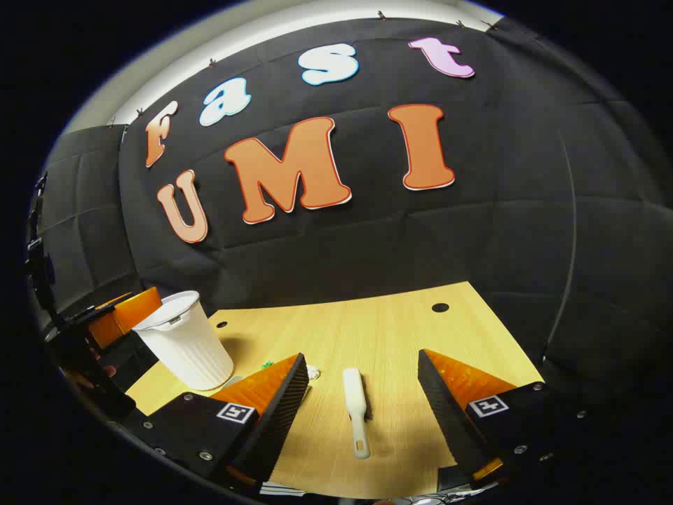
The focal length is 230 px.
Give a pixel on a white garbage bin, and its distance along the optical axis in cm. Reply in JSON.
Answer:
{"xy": [185, 341], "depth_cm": 38.0}

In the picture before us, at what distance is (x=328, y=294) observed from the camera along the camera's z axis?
0.795 m

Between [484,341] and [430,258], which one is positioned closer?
[484,341]

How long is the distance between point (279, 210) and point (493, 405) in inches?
28.52

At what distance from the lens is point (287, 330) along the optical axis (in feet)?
2.229

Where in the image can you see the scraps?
(313, 373)

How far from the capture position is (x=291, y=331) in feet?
2.184

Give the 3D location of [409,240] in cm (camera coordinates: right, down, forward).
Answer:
(22.9, -4.2, 67.6)

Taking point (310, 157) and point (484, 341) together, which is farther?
point (310, 157)

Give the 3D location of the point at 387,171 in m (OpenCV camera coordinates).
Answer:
(0.145, -0.270, 0.607)

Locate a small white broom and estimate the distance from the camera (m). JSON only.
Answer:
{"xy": [356, 406], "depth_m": 0.288}

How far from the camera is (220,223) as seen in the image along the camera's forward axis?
2.422 ft

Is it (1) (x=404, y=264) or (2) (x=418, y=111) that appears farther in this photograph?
(1) (x=404, y=264)

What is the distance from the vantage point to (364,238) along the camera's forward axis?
69.6 cm

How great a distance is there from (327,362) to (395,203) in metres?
0.536

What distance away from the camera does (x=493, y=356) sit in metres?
0.344

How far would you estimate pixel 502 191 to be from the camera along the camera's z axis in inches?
21.55

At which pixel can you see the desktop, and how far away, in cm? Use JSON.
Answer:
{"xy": [394, 329], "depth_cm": 56.2}

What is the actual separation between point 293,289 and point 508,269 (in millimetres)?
800

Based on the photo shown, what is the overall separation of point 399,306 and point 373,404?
0.389m

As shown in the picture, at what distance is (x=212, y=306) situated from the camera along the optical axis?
909mm
